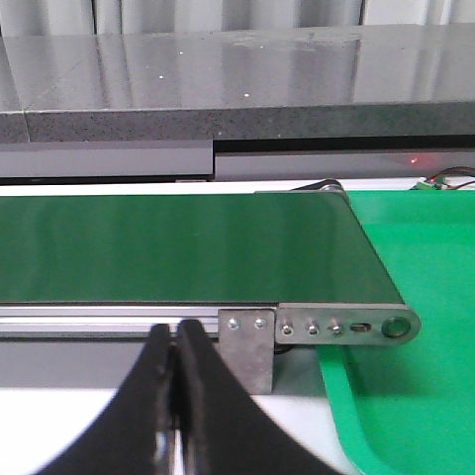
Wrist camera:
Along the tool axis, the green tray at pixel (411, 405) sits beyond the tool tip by 14.7 cm.
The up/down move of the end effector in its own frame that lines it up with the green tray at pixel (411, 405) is 13.8 cm down.
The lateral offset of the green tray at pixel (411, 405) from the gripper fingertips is 14.3 cm right.
